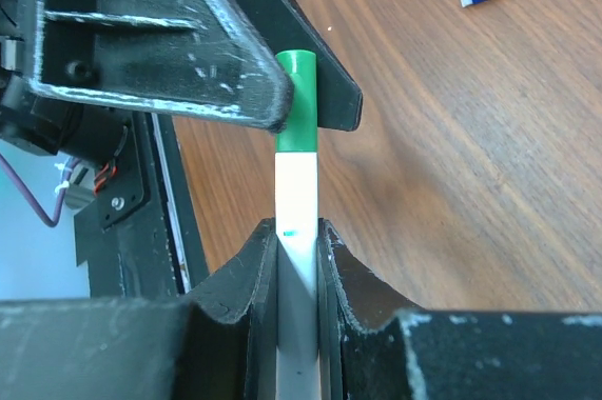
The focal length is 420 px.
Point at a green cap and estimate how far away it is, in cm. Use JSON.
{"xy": [299, 135], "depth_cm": 12.3}
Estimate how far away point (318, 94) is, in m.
0.130
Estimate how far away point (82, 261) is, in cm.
44.5
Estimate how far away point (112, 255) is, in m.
0.424
